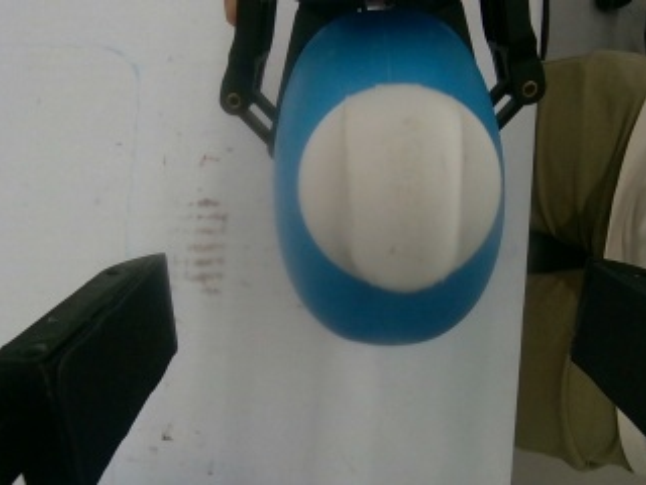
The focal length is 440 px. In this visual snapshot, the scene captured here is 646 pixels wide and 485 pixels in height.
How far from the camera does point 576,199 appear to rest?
0.415 meters

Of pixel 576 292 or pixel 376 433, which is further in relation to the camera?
pixel 576 292

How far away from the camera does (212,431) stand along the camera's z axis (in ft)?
1.080

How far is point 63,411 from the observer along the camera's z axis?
0.205 ft

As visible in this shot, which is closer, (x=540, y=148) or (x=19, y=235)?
(x=19, y=235)

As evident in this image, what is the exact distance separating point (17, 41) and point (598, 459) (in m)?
0.625

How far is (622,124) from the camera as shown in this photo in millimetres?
379

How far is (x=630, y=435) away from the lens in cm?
36.7

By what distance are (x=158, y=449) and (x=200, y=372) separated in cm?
6.7

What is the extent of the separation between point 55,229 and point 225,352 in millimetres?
165

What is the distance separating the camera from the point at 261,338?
32.8 centimetres

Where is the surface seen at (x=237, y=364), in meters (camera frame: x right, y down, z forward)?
(-0.064, 0.092, 0.329)

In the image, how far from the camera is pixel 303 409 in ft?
1.066

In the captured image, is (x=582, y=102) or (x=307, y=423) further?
(x=582, y=102)

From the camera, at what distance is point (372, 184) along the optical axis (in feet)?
0.219

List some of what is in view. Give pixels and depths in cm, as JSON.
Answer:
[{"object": "white cap", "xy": [400, 182], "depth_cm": 6.6}]

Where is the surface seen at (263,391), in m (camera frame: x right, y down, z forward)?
(-0.044, 0.111, 0.327)

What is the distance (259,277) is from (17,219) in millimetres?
199
